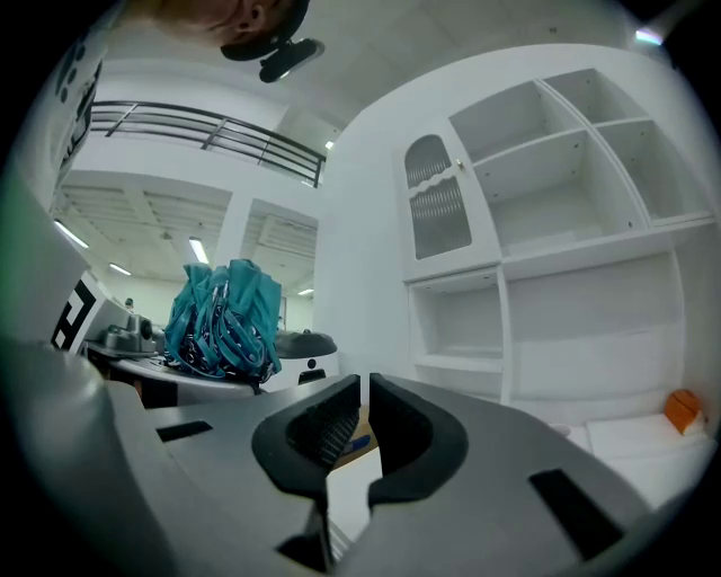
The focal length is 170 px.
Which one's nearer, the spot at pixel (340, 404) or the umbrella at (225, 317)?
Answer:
The spot at pixel (340, 404), by the look of it.
